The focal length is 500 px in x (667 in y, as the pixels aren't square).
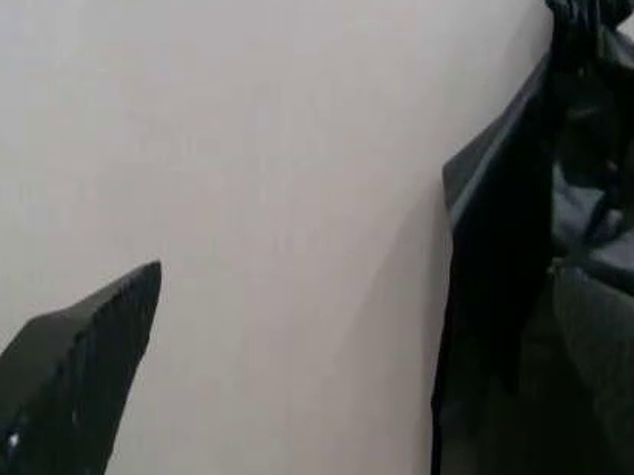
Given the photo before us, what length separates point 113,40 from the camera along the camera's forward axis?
17.53 inches

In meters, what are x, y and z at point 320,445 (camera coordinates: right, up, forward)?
(0.005, -0.163, 0.514)

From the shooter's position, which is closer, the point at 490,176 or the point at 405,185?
the point at 490,176

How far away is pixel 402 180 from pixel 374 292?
0.09 metres

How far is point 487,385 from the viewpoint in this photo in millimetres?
455

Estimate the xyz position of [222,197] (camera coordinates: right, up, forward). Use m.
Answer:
(-0.088, 0.028, 0.471)

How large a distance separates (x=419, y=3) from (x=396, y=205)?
138 millimetres

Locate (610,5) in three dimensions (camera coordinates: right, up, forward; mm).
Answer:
(243, 144, 421)

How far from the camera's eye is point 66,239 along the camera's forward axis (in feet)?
1.53

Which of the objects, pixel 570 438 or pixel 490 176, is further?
pixel 570 438

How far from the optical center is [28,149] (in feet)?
1.48

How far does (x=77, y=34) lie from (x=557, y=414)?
1.719 feet

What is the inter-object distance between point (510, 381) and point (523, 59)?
22.7 centimetres

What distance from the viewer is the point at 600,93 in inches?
16.46

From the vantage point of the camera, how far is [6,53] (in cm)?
44.0

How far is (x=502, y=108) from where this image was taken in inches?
18.88

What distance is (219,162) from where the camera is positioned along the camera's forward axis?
1.529 ft

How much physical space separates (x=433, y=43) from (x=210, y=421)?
0.35 m

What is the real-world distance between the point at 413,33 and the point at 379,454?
1.042ft

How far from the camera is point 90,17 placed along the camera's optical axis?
1.447 feet

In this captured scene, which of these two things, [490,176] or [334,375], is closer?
[490,176]
